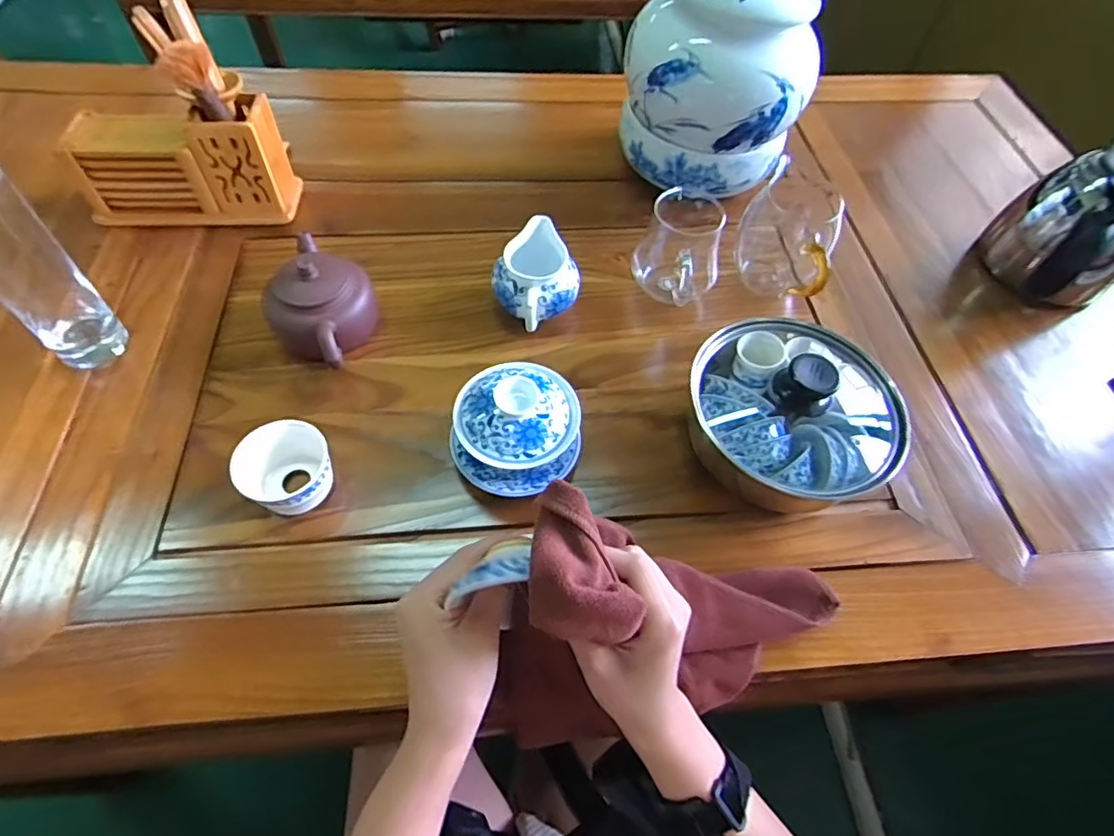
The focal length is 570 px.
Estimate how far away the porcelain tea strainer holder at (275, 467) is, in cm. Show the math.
Edge pixels: (228, 467), (333, 467)
Actual size ≈ 7.9 cm
Size in pixels = 333 − 228 = 105 px
Distance = focal length × actual size ÷ size in pixels = 570 × 7.9 ÷ 105 = 42.9 cm
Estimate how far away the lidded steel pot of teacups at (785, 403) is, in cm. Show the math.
Edge pixels: (687, 419), (910, 417)
Actual size ≈ 18.0 cm
Size in pixels = √((910 − 687)² + (419 − 417)²) = 223 px
Distance = focal length × actual size ÷ size in pixels = 570 × 18.0 ÷ 223 = 46.0 cm
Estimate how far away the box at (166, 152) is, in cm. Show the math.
Edge pixels: (76, 178), (289, 156)
Actual size ≈ 22.0 cm
Size in pixels = √((289 − 76)² + (178 − 156)²) = 214 px
Distance = focal length × actual size ÷ size in pixels = 570 × 22.0 ÷ 214 = 58.6 cm
